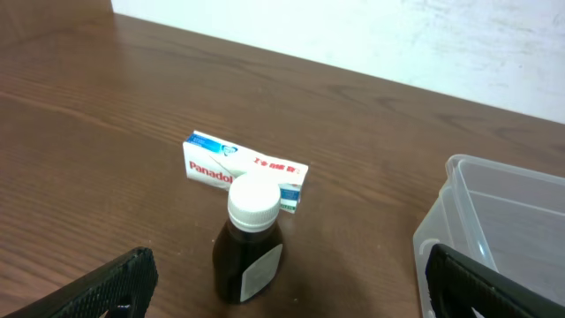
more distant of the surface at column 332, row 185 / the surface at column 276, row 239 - the surface at column 332, row 185
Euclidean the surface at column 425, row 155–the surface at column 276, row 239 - 30.2 cm
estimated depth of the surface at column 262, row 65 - 54.5 cm
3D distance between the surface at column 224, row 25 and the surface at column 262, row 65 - 13.5 cm
